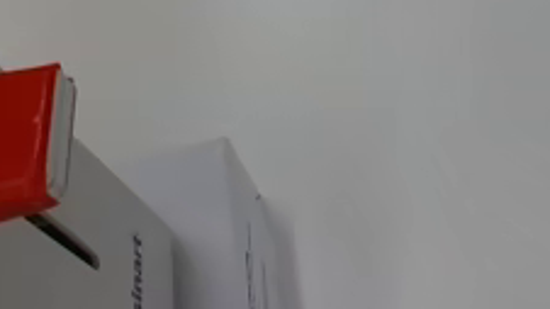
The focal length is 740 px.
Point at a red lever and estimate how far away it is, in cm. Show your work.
Location: (15, 139)
Opposite edges: (9, 220), (22, 69)
Size in the image = sqrt((22 - 9)**2 + (220 - 69)**2) = 152 px
True size ~ 3.3 cm
Depth = focal length * true size / size in the image = 740 * 3.3 / 152 = 16.1 cm
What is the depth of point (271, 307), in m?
0.305
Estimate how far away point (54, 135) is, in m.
0.156
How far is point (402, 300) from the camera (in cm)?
31.7
